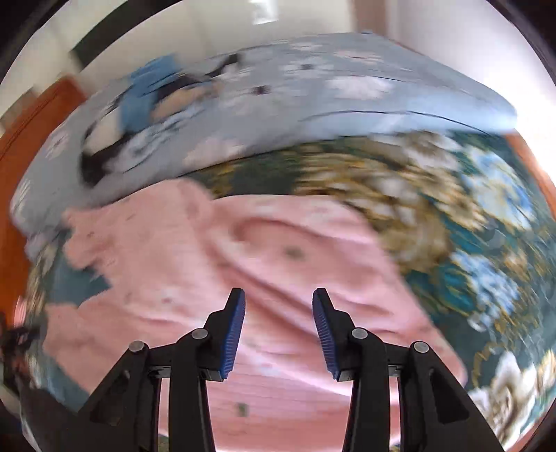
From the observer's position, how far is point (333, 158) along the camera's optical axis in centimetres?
30.5

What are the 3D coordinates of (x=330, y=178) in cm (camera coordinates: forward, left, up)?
(29.0, -7.6, 8.4)

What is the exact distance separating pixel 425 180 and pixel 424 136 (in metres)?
0.113

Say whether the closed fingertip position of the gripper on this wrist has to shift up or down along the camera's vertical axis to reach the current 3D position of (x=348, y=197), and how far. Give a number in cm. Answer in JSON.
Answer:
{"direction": "up", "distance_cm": 9.0}

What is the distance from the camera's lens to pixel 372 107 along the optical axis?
0.926 ft

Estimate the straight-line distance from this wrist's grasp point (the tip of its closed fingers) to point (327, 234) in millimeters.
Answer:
144

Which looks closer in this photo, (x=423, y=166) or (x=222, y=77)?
(x=423, y=166)

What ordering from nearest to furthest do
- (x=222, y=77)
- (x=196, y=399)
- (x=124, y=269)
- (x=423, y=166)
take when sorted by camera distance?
(x=196, y=399) → (x=423, y=166) → (x=124, y=269) → (x=222, y=77)

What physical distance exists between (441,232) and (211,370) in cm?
28.2

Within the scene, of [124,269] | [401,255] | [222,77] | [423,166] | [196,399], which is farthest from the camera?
[222,77]

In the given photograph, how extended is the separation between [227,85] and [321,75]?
22.2cm

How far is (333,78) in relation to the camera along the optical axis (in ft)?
1.035

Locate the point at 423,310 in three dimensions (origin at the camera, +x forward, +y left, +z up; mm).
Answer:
(184, -161, -80)

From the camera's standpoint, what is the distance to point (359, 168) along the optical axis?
28.5cm

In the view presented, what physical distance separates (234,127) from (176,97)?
200 millimetres

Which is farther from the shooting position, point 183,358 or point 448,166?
point 448,166

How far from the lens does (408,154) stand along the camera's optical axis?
27.4cm

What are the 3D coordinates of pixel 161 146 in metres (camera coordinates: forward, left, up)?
(0.394, 0.259, 0.204)

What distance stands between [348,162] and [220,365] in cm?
30.7

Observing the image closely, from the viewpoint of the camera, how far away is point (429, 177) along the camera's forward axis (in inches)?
9.79

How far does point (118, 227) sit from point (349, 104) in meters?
0.507

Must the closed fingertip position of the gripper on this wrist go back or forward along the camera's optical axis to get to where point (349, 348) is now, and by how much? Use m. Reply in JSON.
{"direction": "back", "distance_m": 0.059}

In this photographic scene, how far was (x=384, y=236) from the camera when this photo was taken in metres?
0.235

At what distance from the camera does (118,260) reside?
12.54 inches

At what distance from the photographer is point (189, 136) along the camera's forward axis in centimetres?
38.2

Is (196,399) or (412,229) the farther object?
(412,229)

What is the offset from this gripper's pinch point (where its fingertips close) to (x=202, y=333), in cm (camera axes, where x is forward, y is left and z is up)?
(-5.5, 3.1, -0.1)
